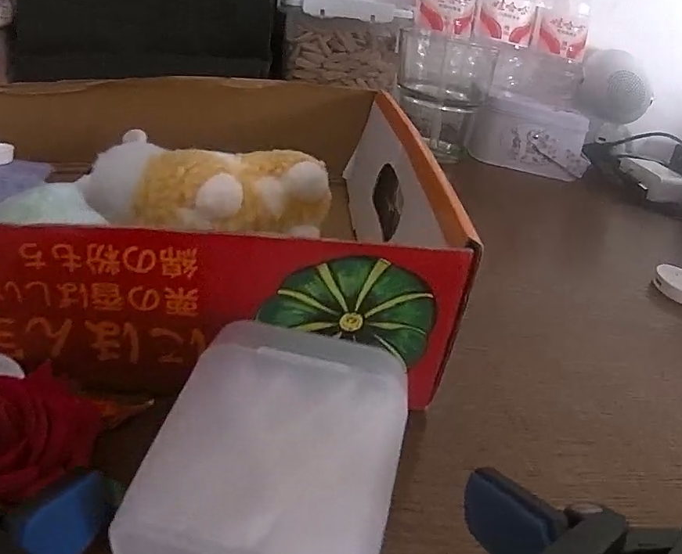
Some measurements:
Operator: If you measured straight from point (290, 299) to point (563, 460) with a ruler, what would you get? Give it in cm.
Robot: 12.3 centimetres
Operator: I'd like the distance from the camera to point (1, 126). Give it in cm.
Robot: 35.9 centimetres
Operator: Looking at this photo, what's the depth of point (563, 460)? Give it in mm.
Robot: 207 millimetres
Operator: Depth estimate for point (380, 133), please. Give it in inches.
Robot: 13.6 inches
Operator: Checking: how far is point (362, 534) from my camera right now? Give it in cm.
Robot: 12.6 centimetres
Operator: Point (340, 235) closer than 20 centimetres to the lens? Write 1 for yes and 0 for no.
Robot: 0
